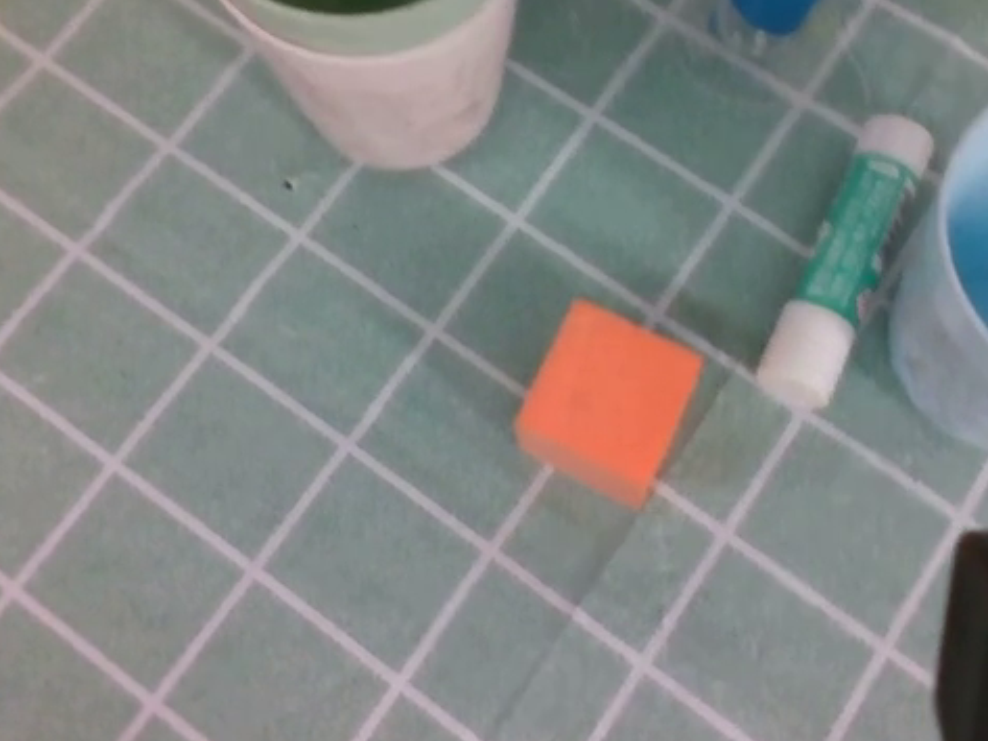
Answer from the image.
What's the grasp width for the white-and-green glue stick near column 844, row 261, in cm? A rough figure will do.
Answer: 2 centimetres
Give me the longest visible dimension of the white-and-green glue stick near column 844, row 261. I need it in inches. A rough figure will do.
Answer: 4 inches
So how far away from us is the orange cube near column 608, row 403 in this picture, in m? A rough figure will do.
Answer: 0.32 metres
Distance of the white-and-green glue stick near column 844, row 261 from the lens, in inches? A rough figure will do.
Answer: 14 inches
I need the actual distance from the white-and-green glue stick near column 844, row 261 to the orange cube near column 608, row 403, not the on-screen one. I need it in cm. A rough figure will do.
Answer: 9 centimetres
